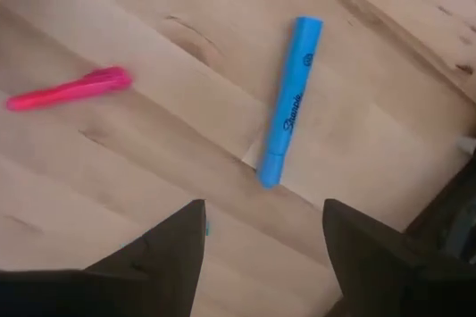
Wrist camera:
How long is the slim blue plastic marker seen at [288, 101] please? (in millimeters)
121mm
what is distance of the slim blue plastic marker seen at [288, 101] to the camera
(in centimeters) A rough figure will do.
20cm
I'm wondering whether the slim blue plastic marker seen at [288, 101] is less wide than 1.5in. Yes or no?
yes
